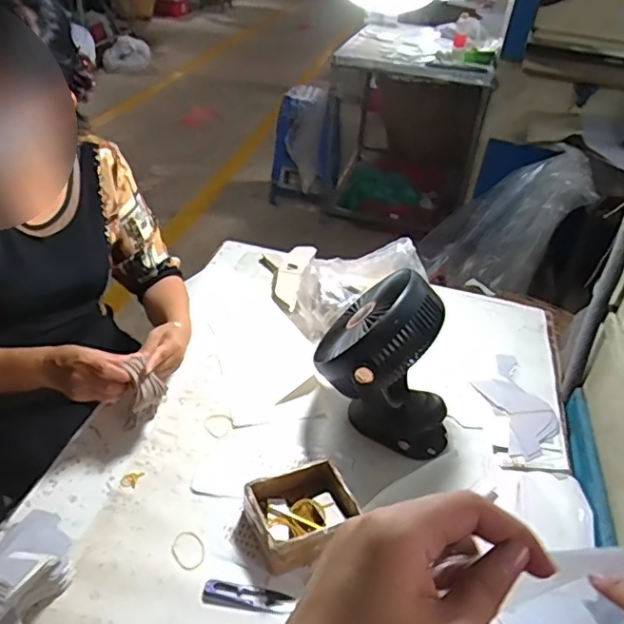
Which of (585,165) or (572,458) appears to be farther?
(585,165)

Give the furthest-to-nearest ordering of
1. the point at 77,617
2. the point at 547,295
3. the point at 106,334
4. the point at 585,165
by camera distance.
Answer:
1. the point at 547,295
2. the point at 585,165
3. the point at 106,334
4. the point at 77,617

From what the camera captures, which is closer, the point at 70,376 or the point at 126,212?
the point at 70,376

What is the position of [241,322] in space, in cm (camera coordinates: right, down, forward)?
(-14.6, 2.2, 118.8)

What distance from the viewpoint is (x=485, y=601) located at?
0.241 metres

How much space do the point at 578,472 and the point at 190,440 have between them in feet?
1.911

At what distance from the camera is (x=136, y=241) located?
41.23 inches

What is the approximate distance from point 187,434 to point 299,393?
27.5 centimetres

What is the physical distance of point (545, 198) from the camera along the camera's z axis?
2.257m

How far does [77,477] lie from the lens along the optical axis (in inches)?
31.00

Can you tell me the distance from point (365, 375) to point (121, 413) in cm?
39.3

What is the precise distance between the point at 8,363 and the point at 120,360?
0.152 meters

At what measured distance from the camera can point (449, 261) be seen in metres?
2.705

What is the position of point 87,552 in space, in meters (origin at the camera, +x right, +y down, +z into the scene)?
(-0.276, 0.295, 0.709)

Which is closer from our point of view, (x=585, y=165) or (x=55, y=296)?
(x=55, y=296)

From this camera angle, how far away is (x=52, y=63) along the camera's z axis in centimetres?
90.0

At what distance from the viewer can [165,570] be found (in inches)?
27.55

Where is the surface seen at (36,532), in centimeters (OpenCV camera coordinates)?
(-30.0, 24.0, 63.0)

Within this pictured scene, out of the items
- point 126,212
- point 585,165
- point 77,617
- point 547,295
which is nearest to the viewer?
point 77,617

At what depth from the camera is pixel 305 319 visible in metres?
1.014

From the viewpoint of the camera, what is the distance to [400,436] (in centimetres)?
85.4

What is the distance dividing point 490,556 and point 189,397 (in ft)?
2.443

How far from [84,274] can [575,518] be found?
86.5 cm
